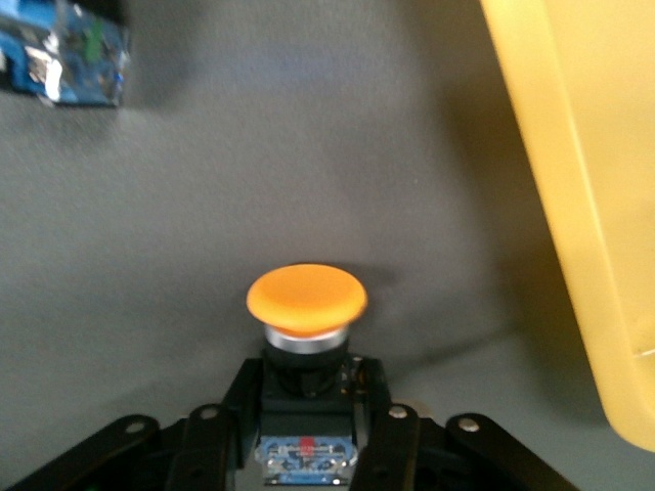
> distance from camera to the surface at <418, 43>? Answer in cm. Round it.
13
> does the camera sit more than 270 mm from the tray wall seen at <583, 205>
No
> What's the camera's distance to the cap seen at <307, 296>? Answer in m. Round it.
0.13
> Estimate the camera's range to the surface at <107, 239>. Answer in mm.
144
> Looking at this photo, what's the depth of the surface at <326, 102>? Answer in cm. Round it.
13
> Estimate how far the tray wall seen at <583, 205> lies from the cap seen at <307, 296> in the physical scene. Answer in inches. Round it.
4
